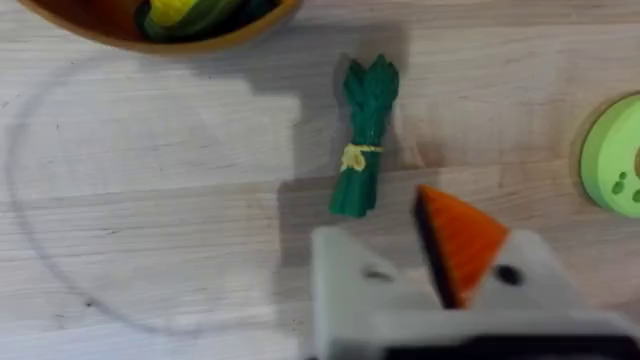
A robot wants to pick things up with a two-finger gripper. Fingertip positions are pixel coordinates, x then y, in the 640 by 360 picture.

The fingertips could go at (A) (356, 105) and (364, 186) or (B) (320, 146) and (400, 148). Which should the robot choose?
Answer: B

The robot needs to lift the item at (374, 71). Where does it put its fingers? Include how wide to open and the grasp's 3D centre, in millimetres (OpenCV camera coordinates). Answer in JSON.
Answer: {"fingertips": [[327, 133], [395, 140]], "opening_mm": 46, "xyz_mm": [29, -30, 236]}

